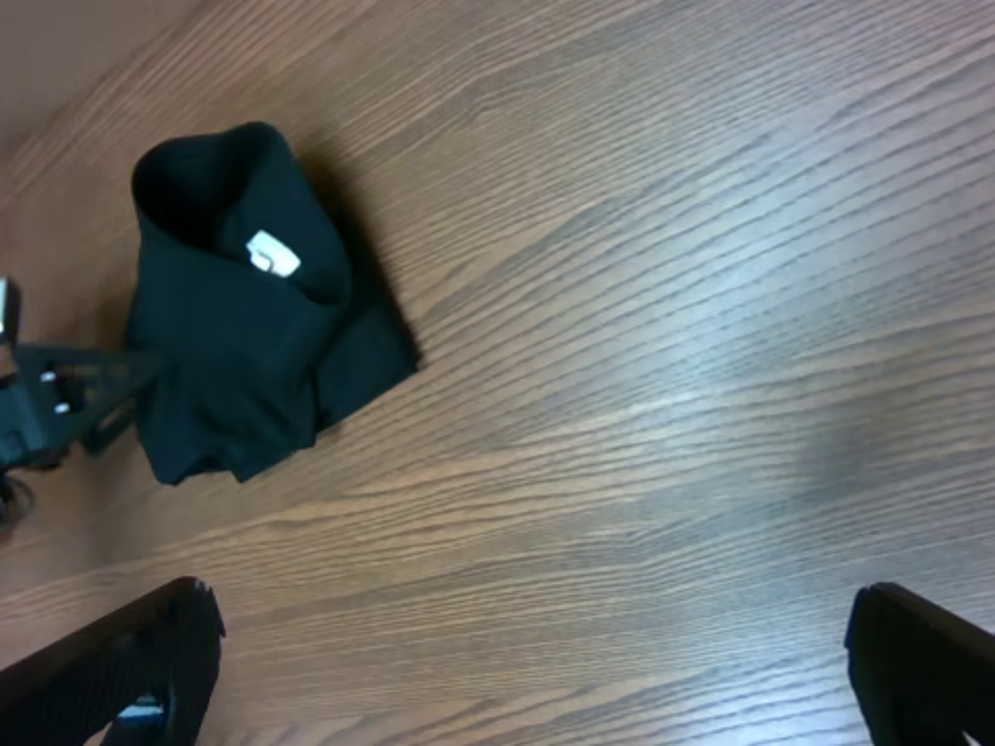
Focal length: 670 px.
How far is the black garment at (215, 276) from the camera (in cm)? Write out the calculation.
Physical size ≈ 21.2 cm
Edge pixels: (150, 152), (304, 446)
Apparent size = √((304 - 150)² + (446 - 152)²) = 332 px
Distance from the camera = focal length × physical size / apparent size = 670 × 21.2 / 332 = 42.8 cm
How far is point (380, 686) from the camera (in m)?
0.490
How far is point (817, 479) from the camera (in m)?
0.368
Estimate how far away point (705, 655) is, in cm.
39.9
